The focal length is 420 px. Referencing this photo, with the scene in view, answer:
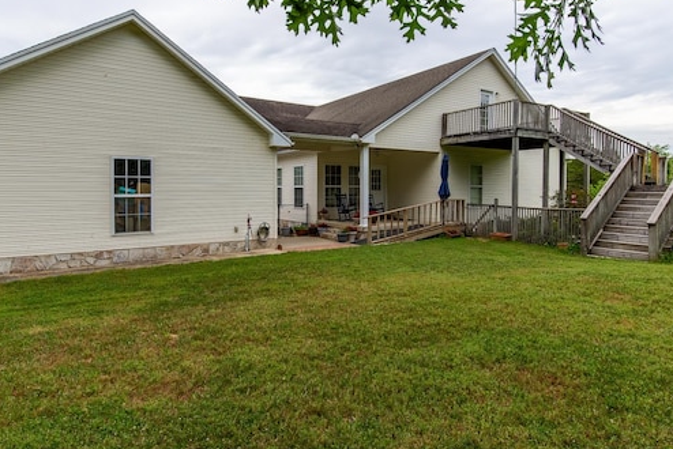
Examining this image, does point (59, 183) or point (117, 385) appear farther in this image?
point (59, 183)

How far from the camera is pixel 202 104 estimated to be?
10470mm

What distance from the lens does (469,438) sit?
2869 millimetres

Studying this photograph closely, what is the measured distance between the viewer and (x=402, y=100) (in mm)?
15750

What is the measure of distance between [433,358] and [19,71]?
9.46m

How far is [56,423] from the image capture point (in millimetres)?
2988

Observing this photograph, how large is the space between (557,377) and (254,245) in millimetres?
8999

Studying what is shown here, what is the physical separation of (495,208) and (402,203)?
4.20 metres

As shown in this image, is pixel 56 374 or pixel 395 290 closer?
pixel 56 374

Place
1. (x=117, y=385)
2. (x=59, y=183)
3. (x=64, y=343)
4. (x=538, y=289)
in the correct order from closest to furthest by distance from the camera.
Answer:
(x=117, y=385) < (x=64, y=343) < (x=538, y=289) < (x=59, y=183)

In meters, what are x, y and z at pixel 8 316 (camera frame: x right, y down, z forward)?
(-4.37, 1.22, 5.53)

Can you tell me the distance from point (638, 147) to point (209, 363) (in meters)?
13.5

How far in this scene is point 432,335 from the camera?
4.77 meters

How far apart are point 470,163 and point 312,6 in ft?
48.5

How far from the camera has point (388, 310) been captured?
18.8 ft

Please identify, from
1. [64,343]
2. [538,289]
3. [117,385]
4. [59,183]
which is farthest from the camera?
[59,183]

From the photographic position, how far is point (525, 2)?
9.19ft

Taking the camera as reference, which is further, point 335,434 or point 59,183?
point 59,183

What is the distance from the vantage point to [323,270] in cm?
875

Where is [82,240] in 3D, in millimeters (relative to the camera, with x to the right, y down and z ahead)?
(-5621, 343, 9167)

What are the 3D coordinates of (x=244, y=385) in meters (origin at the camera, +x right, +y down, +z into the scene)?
(-0.77, 1.35, 3.57)

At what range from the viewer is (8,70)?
26.5 ft

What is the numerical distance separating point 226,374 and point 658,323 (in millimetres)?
4975
